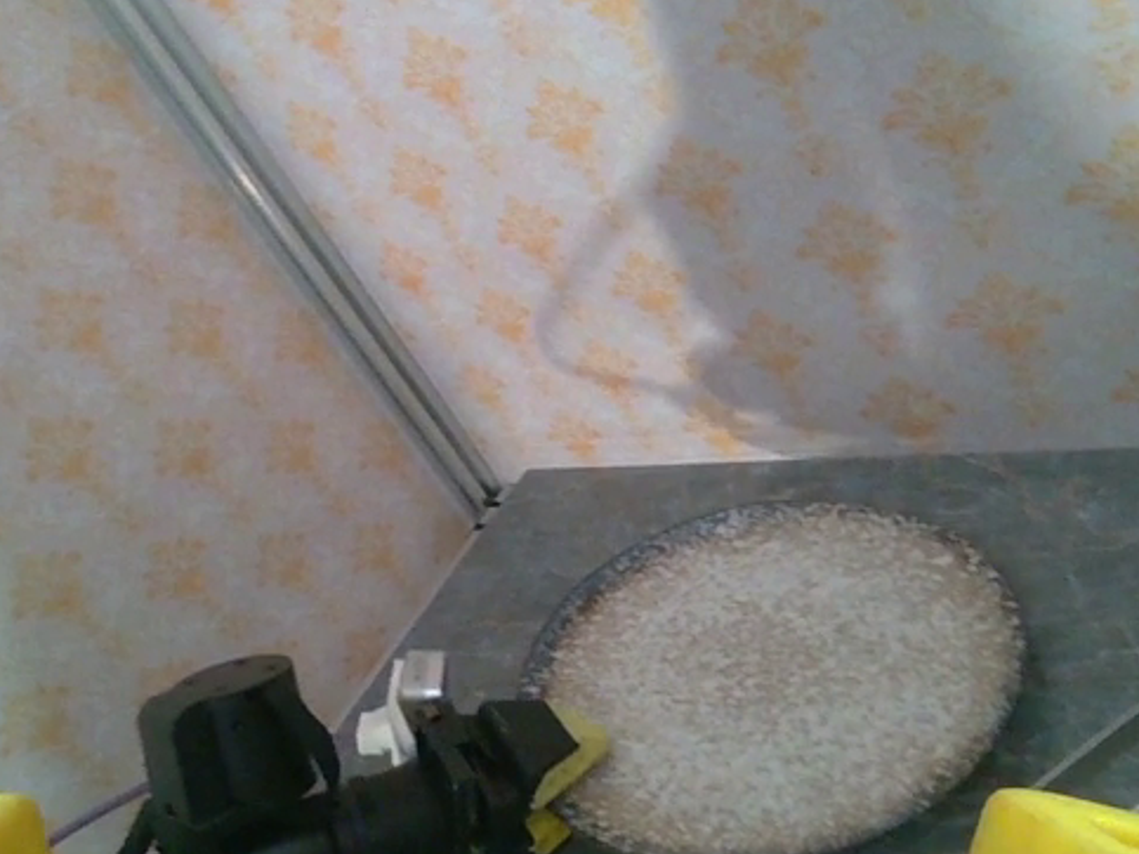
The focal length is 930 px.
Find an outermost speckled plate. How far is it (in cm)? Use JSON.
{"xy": [798, 673], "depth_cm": 49.1}
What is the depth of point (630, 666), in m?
0.56
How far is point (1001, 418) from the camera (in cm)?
55.1
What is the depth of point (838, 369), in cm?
59.1
